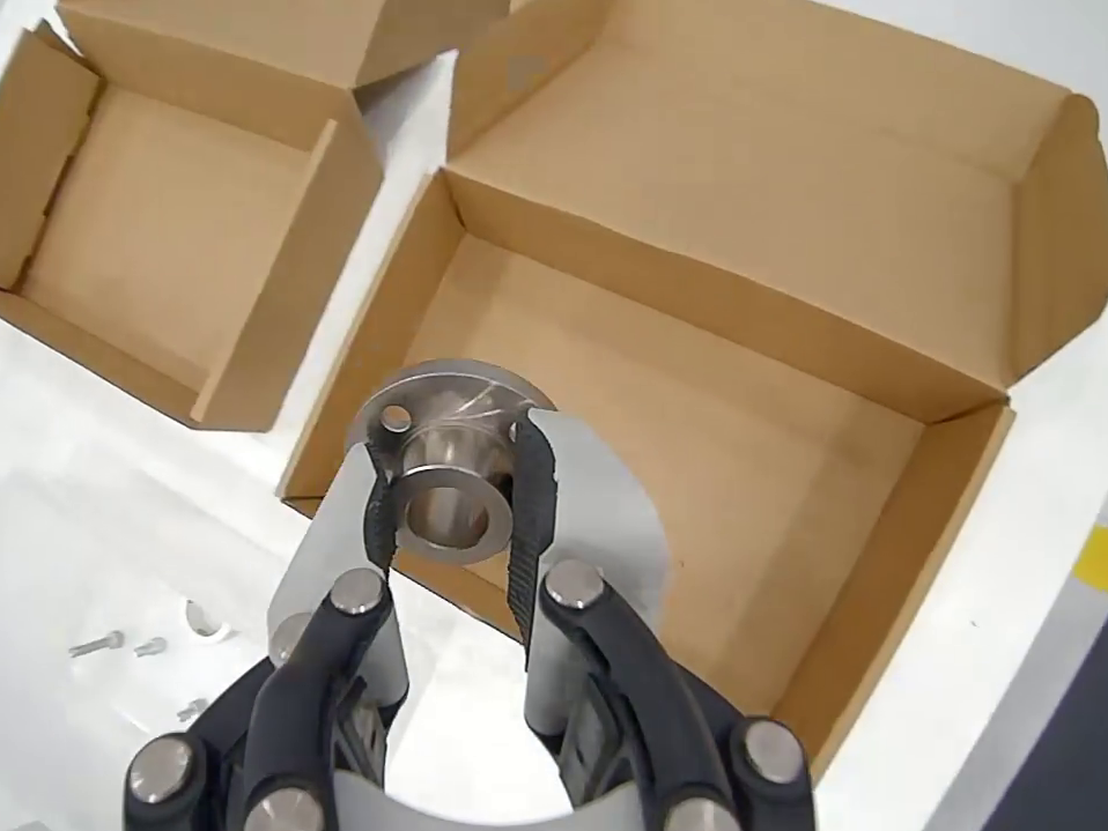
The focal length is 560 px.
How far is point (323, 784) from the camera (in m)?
0.062
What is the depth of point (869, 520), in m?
0.309
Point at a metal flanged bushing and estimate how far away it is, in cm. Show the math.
Location: (438, 425)
Endpoints: (408, 549), (471, 360)
Span in pixels = √((471 - 408)² + (549 - 360)²) = 199 px
Real span ≈ 4.8 cm
Distance = focal length · real span / span in pixels = 560 · 4.8 / 199 = 13.5 cm
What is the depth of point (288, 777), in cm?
6.3
